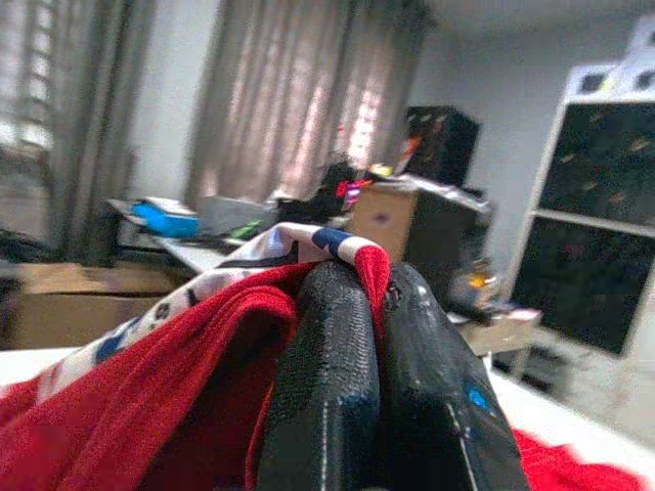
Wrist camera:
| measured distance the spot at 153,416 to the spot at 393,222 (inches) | 39.0 |
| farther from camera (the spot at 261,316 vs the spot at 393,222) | spot at 393,222 |
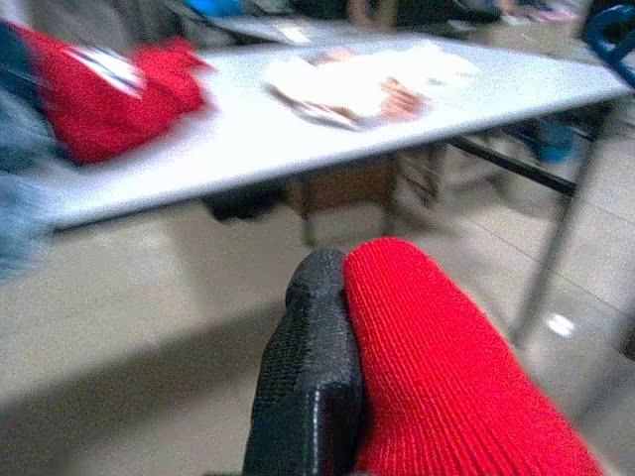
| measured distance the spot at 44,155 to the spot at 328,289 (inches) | 16.8 |
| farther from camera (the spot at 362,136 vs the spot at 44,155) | spot at 362,136 |
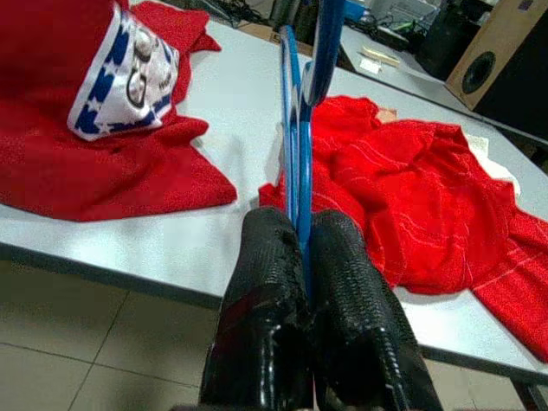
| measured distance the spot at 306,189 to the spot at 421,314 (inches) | 8.8 |
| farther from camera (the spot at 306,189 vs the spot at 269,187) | spot at 269,187 |
